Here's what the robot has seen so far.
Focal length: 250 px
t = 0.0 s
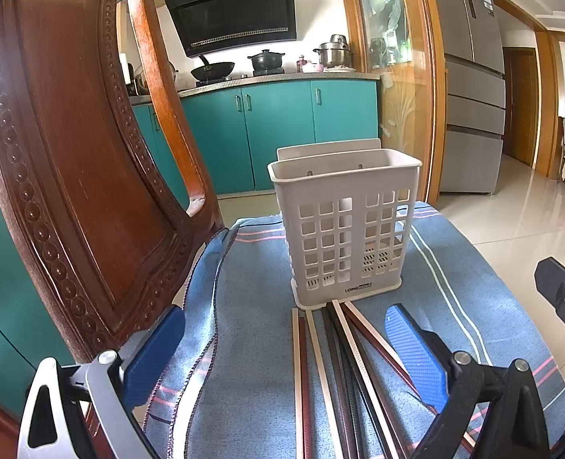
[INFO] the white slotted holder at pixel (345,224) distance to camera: 24.7 centimeters.
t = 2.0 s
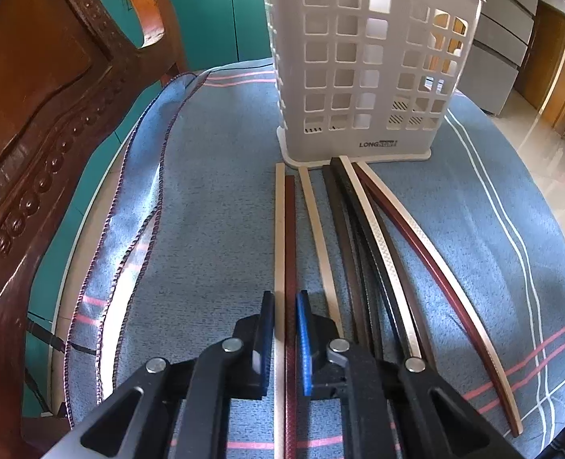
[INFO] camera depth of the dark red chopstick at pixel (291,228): 16.1 centimeters.
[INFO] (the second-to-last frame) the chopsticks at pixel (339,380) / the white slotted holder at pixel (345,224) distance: 15.5 centimeters.
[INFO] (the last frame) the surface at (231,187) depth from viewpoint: 18.5 centimeters.
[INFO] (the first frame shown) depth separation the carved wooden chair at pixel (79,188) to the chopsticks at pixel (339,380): 4.6 centimeters.
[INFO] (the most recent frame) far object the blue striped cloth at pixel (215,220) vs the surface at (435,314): The blue striped cloth at pixel (215,220).
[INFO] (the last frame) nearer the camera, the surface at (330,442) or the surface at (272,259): The surface at (330,442).
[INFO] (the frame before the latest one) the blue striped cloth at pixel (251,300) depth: 30.4 centimeters.
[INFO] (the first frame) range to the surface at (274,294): 31.2 centimeters.
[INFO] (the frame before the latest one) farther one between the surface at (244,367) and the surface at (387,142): The surface at (387,142).
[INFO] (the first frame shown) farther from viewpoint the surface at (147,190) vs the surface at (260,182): The surface at (260,182).
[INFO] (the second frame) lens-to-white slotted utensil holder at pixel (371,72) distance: 14.5 centimeters.
